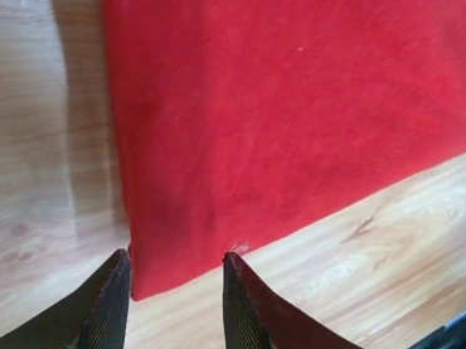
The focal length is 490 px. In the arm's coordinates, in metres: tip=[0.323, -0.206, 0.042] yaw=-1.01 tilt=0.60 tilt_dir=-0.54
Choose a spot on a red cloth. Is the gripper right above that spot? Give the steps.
Red cloth: pixel (311, 48)
Where the gripper would land: (149, 239)
Gap right in the picture ≈ 0.059 m
Gap up in the picture ≈ 0.054 m
Picture right, in the arm's axes = (cos(yaw), sin(yaw)) = (cos(-1.01), sin(-1.01)) = (0.532, -0.847)
Picture up, in the arm's axes = (-sin(yaw), cos(yaw)) = (0.847, 0.532)
Move = gap right × picture right + gap up × picture up = 0.059 × (0.532, -0.847) + 0.054 × (0.847, 0.532) = (0.077, -0.021) m
New position = tip + move = (0.323, -0.206) + (0.077, -0.021) = (0.400, -0.227) m
Length of the move = √(0.077² + (-0.021)²) = 0.080 m
Lined up (within 0.02 m)? 0.080 ≥ 0.02, so no
